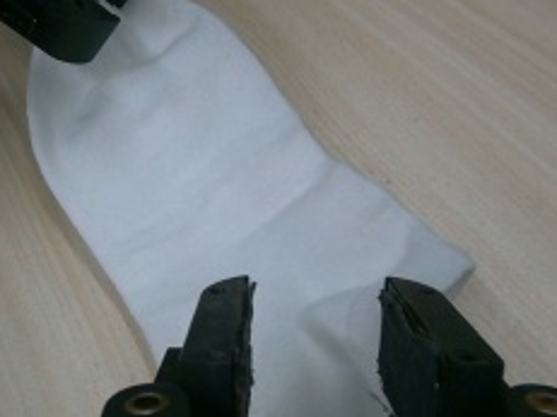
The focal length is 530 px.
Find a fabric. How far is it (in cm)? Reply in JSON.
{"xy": [206, 196], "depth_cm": 17.3}
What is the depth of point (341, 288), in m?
0.149
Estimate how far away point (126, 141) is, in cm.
18.3
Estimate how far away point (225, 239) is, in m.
0.167
